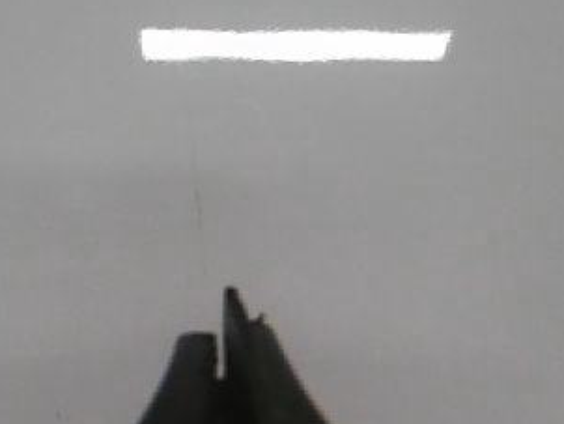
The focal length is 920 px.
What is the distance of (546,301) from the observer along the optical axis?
308 mm

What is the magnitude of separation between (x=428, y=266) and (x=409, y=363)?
32mm

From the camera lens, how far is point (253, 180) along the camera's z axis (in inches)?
11.79

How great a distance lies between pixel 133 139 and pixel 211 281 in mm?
53

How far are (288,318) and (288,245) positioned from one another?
0.02 meters

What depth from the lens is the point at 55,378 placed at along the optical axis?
0.31 m

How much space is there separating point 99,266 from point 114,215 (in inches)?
0.68

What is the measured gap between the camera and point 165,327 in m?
0.30

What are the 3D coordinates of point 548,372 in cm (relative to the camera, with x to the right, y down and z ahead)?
(8.5, 5.1, 31.1)

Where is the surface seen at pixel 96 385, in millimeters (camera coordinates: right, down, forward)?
(-62, 57, 306)

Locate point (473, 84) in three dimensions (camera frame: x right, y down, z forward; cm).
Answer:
(6.2, -4.1, 30.3)

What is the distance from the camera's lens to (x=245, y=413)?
9.2 centimetres

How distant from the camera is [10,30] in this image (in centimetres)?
29.7

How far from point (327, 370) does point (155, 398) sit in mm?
215

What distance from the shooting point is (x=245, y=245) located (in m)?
0.30

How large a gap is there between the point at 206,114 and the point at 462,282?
0.10 m

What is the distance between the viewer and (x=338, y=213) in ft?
0.99

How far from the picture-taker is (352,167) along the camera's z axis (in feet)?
0.99
